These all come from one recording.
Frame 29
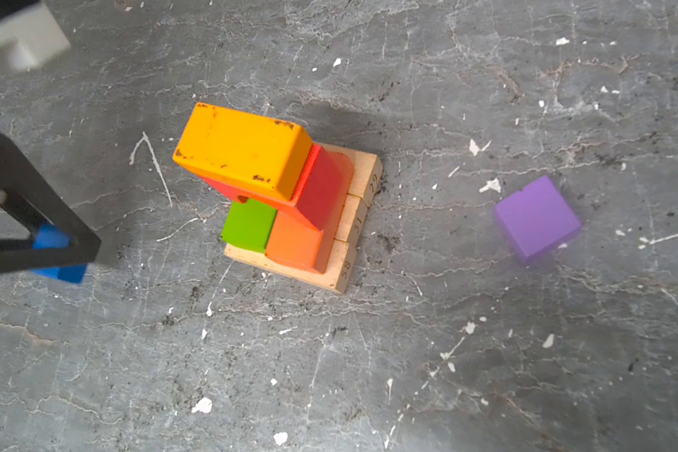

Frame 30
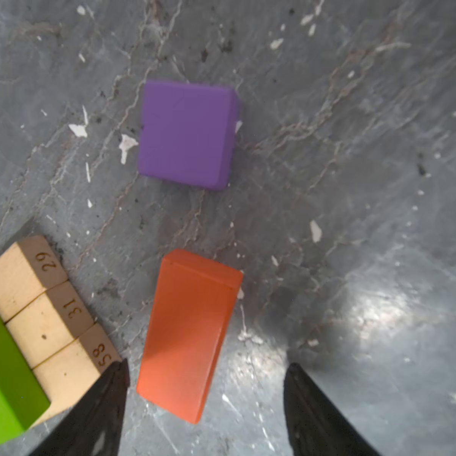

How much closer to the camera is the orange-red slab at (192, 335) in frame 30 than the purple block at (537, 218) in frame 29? 0.09 meters
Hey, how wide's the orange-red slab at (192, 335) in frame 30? approx. 0.03 meters
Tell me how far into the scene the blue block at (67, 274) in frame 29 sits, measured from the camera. approx. 0.24 meters
